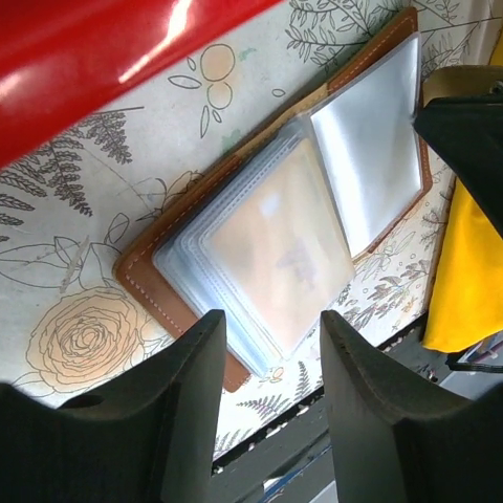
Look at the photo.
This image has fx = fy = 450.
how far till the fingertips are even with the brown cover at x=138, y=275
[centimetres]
1.0cm.
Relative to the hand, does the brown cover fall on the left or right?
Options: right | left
left
